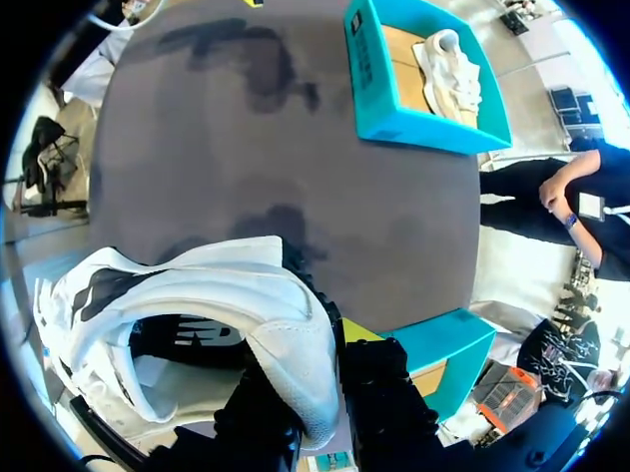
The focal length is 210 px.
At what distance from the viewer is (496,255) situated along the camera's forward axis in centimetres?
146.7

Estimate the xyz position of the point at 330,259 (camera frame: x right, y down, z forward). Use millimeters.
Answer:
(29, 43, 376)

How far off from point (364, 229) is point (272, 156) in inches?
8.26

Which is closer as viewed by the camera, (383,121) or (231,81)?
(383,121)

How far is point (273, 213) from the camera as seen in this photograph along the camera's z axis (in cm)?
35.0

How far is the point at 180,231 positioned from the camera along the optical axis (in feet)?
1.081

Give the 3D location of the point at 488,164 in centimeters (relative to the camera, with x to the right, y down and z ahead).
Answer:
(143.5, -62.2, 123.4)

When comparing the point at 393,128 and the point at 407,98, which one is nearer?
the point at 393,128

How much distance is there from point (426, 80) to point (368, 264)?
17.31 inches

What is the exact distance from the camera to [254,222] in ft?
1.142

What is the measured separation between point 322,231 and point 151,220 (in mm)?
337

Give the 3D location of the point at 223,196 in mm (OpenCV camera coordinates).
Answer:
(-158, -69, 334)

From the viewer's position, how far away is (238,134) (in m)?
0.321

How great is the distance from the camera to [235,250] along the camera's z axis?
12.5 centimetres

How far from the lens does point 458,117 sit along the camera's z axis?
0.986 feet

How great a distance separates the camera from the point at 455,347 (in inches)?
12.03

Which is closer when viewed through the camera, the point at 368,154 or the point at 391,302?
the point at 368,154

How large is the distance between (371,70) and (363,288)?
39.3cm

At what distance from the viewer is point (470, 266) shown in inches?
17.05

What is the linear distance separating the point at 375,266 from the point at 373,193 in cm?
14.1

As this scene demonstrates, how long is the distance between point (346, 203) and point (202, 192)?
10.17 inches
